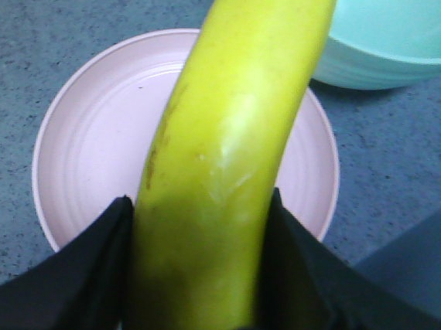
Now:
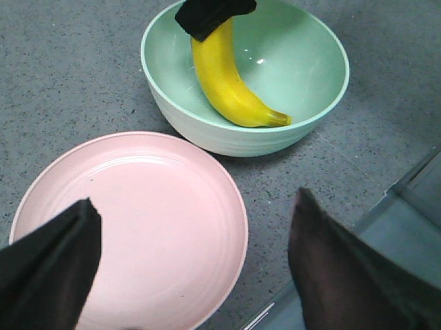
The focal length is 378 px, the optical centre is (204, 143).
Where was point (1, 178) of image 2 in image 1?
[27, 67]
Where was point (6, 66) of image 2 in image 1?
out of view
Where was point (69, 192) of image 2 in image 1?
[110, 99]
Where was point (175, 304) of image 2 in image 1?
hidden
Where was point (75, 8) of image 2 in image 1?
out of view
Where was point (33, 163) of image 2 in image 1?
[66, 53]
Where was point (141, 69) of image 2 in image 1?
out of view
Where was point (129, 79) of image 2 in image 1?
out of view
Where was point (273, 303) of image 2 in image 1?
hidden
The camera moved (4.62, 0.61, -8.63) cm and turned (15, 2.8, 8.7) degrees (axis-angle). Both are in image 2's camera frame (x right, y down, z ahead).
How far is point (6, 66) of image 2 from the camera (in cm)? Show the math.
Same point in image 1: out of view, so can't triangulate
Depth by eye ≈ 46.1 cm
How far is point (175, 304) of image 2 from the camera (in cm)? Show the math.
Same point in image 1: hidden, so can't triangulate
Depth by eye ≈ 30.4 cm
